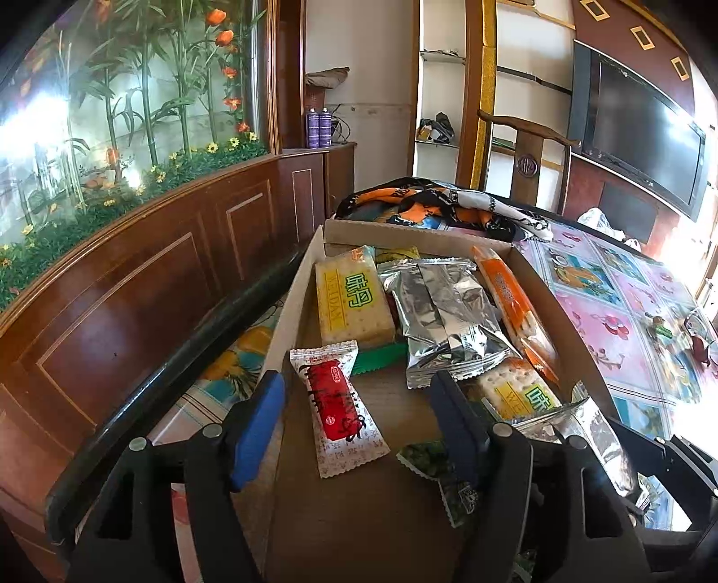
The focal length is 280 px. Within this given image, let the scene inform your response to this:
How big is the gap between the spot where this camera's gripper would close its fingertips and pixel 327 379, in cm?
1.9

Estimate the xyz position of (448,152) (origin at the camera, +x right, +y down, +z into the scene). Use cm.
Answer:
(48.7, -79.7, 126.1)

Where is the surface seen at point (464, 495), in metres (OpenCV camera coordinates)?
(0.045, 0.081, 0.088)

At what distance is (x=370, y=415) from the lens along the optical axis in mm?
147

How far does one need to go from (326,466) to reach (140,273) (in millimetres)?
834

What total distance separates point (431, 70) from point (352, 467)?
1.65 metres

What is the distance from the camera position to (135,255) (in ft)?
1.98

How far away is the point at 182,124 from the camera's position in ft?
2.23

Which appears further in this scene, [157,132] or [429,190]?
[157,132]

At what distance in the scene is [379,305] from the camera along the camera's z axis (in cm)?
17.5

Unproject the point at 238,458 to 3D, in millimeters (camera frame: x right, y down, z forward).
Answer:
(-34, 45, 65)

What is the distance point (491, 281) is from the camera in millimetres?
200

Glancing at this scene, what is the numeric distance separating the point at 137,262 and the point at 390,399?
0.83 m

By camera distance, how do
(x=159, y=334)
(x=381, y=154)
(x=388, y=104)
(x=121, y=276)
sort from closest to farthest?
(x=121, y=276) < (x=159, y=334) < (x=388, y=104) < (x=381, y=154)

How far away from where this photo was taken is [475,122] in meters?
1.09

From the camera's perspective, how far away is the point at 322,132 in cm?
122.3

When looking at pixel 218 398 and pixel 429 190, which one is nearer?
pixel 218 398

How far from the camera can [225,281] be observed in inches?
40.66

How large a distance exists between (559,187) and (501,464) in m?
1.73

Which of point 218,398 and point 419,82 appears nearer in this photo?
point 218,398

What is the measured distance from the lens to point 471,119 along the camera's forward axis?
109.3 centimetres

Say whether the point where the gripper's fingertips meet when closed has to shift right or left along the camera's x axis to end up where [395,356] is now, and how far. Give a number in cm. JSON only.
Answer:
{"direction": "right", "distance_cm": 2.3}

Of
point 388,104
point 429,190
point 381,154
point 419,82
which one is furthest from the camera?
point 381,154

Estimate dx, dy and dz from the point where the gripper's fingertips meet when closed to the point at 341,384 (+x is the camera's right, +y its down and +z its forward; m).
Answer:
(-0.008, 0.008, 0.008)

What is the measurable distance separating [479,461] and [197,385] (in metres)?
0.18

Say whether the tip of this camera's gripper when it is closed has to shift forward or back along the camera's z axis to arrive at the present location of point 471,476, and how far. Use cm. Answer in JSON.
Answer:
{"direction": "back", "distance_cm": 6.8}

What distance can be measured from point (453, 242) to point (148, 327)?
89.8 centimetres
